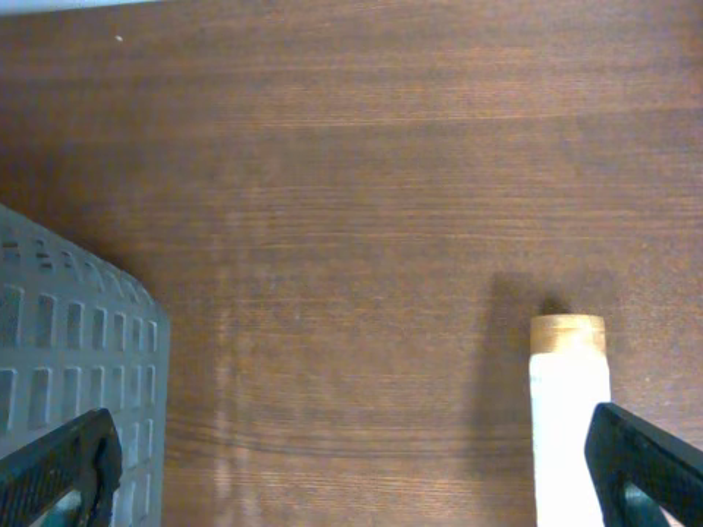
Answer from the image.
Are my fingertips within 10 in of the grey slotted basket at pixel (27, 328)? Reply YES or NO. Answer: YES.
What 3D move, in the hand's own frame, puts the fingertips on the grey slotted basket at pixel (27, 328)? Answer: Left by 6.0 in; down by 2.0 in; forward by 4.4 in.
